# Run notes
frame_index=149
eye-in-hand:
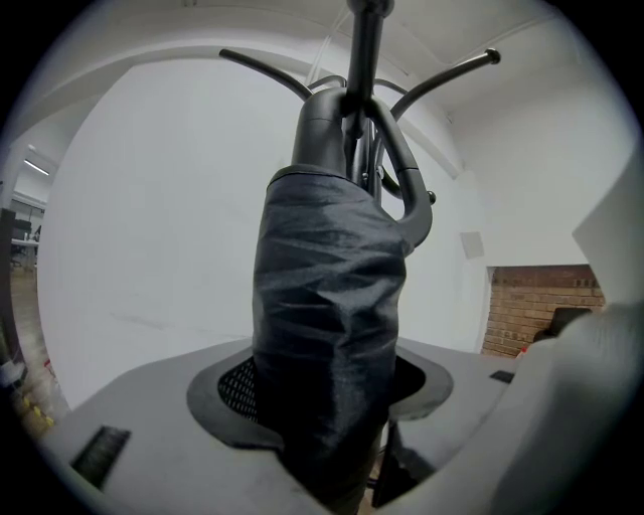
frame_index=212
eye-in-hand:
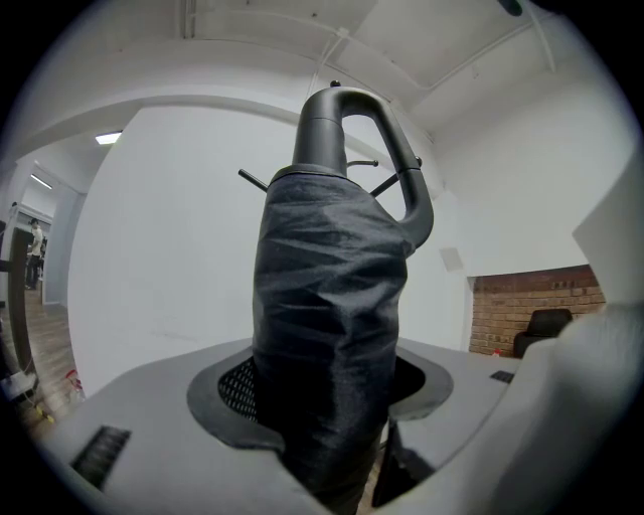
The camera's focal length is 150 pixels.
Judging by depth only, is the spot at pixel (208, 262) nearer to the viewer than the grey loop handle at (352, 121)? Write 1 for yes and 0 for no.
1

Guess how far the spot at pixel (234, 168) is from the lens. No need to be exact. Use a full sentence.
The spot at pixel (234, 168) has a depth from the camera of 0.56 m.

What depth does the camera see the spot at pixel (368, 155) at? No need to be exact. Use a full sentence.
The distance from the camera to the spot at pixel (368, 155) is 0.93 m.

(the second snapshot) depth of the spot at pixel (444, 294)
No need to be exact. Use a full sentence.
The range from the camera to the spot at pixel (444, 294) is 1.07 m.

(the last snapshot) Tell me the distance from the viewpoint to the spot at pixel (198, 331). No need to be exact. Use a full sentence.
The distance from the camera to the spot at pixel (198, 331) is 0.43 m.

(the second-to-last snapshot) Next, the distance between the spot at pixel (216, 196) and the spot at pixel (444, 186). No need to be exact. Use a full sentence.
A string stretched from the spot at pixel (216, 196) to the spot at pixel (444, 186) would measure 1.35 m.

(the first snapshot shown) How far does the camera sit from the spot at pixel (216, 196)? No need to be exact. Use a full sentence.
The range from the camera to the spot at pixel (216, 196) is 0.35 m.

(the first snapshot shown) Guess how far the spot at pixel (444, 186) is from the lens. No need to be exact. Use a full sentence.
The distance between the camera and the spot at pixel (444, 186) comes out to 0.88 m.

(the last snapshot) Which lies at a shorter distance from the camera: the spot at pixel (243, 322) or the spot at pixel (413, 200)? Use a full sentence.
Of the spot at pixel (243, 322) and the spot at pixel (413, 200), the shallower in depth is the spot at pixel (413, 200).

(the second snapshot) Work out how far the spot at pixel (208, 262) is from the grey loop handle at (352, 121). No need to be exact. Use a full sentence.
The distance of the spot at pixel (208, 262) from the grey loop handle at (352, 121) is about 1.24 m.

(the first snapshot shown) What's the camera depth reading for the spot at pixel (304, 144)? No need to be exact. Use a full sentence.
The spot at pixel (304, 144) lies at roughly 0.08 m from the camera.

